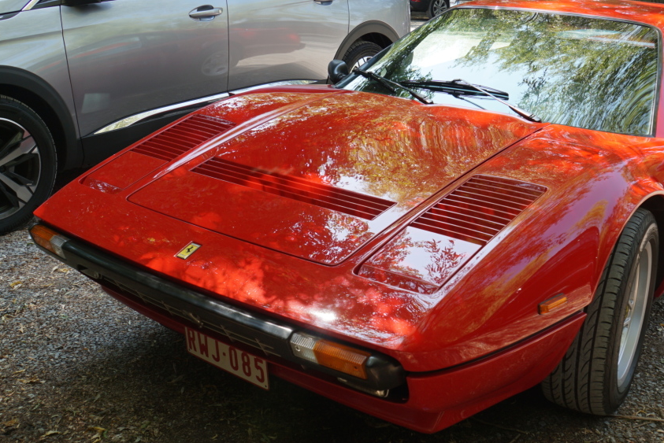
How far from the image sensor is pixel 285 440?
2.52 m

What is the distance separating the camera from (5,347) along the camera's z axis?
124 inches

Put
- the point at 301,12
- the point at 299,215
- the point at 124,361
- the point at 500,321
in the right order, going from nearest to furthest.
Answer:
the point at 500,321, the point at 299,215, the point at 124,361, the point at 301,12

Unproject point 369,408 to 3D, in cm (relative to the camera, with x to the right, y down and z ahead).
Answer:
(10, 52, 212)

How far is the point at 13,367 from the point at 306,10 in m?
3.52

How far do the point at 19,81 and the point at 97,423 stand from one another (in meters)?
2.35

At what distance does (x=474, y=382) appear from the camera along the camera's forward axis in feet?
6.61

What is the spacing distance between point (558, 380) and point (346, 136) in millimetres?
1144

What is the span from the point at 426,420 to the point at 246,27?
12.4ft

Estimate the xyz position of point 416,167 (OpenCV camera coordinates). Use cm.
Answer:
(29, -18, 257)

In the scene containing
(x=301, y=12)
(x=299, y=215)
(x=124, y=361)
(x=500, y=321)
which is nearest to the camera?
(x=500, y=321)

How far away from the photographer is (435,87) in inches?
129

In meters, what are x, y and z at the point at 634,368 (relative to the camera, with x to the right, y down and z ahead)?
(1.13, 0.55, 2.77)

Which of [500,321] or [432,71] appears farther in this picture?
[432,71]

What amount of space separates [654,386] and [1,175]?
11.5 feet

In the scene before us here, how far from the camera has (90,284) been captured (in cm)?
377

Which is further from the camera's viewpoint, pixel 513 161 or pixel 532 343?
pixel 513 161

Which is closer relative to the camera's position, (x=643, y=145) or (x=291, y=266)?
(x=291, y=266)

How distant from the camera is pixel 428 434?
2.55 metres

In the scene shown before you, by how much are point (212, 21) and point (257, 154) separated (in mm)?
2579

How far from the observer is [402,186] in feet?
8.10

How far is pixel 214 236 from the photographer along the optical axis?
2.36m

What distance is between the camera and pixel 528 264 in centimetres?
210
